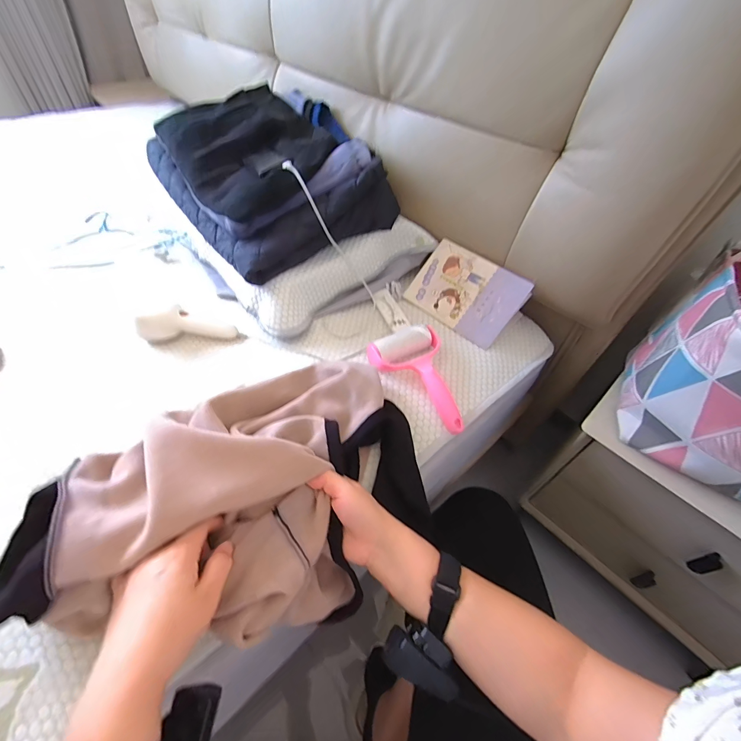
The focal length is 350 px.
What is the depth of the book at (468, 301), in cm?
66.5
